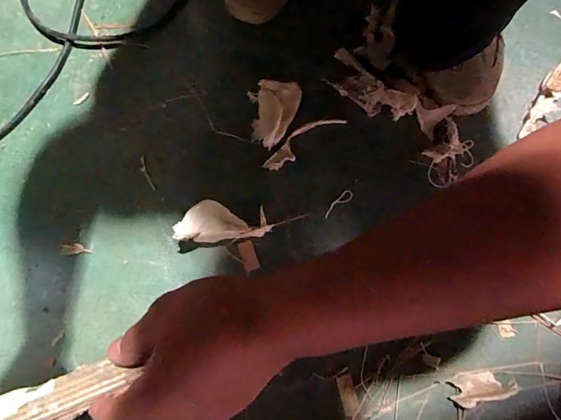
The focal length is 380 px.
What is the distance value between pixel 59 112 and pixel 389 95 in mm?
455

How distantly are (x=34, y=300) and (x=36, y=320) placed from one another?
0.025m

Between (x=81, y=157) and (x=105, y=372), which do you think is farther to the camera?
(x=81, y=157)

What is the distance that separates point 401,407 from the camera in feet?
1.427

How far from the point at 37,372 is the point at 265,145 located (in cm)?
38.6

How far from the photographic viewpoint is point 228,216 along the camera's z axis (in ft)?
1.501

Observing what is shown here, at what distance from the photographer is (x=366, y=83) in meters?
0.488

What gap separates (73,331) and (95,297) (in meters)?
0.044

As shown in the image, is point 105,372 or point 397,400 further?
point 397,400

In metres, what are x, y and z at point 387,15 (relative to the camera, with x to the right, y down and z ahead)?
(0.153, -0.278, 0.523)

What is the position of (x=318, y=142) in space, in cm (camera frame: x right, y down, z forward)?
(5.4, -9.8, 53.8)

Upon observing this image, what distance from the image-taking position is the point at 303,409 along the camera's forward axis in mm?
441

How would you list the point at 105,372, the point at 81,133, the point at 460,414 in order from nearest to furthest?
the point at 105,372 < the point at 460,414 < the point at 81,133

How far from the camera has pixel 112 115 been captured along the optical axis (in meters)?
0.528

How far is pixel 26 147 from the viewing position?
0.524 m

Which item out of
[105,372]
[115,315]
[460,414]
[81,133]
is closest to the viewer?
[105,372]

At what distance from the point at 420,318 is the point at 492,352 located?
12.69 inches

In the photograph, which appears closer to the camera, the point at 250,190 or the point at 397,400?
the point at 397,400

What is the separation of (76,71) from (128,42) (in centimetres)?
8.6

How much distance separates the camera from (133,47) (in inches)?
21.80

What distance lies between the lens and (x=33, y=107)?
535mm

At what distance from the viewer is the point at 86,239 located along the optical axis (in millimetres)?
492

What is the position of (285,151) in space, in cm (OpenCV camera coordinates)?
(0.7, -7.8, 50.0)
